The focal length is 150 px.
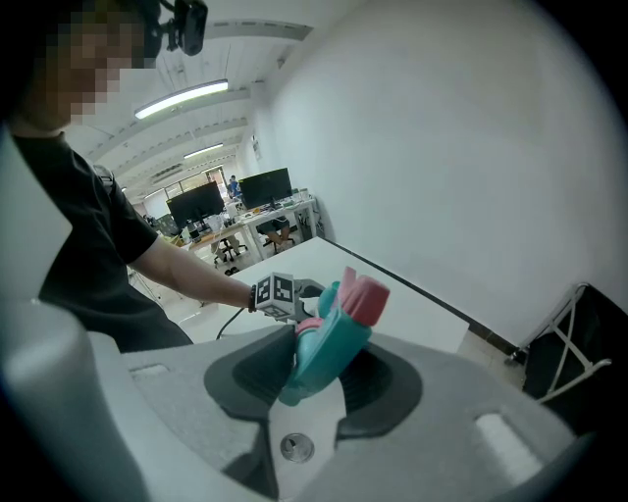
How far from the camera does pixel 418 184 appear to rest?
856mm

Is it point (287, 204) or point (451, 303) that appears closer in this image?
point (451, 303)

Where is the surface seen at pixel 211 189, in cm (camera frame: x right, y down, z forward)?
(-115.8, -69.4, 137.7)

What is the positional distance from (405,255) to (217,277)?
53.58 inches

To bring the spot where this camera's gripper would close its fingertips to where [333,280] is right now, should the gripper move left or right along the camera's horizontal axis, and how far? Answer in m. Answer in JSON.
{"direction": "right", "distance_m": 0.073}

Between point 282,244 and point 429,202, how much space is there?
212.0cm

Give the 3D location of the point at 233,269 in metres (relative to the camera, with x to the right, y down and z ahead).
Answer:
(-1.323, 0.267, 2.181)

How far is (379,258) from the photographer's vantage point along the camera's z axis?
149.8cm

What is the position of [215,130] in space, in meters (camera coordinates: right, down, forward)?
(-2.513, -3.034, 2.667)

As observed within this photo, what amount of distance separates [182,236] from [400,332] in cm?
214.9

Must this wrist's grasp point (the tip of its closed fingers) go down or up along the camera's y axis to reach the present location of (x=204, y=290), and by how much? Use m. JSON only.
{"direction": "down", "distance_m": 0.039}

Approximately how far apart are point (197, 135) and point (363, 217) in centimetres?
434.5

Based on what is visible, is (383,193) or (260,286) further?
(383,193)

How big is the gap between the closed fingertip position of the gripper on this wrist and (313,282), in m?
0.310

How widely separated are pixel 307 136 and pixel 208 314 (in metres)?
2.428

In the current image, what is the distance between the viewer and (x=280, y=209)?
1.686 meters

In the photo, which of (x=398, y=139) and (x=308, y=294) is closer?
(x=308, y=294)

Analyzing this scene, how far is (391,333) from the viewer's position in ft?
1.154

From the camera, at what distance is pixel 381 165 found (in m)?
1.020

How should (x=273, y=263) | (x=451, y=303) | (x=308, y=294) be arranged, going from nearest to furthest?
1. (x=308, y=294)
2. (x=273, y=263)
3. (x=451, y=303)

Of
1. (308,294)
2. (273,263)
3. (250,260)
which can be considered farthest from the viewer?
(250,260)

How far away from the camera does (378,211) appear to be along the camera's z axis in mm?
1254

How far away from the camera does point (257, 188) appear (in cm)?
159.9

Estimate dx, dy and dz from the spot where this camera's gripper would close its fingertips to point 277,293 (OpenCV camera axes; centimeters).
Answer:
(-7.3, 3.1, 18.6)

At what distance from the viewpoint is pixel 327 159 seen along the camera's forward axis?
145.4cm

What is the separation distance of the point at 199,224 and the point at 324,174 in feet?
5.113

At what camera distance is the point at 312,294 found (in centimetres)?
41.9
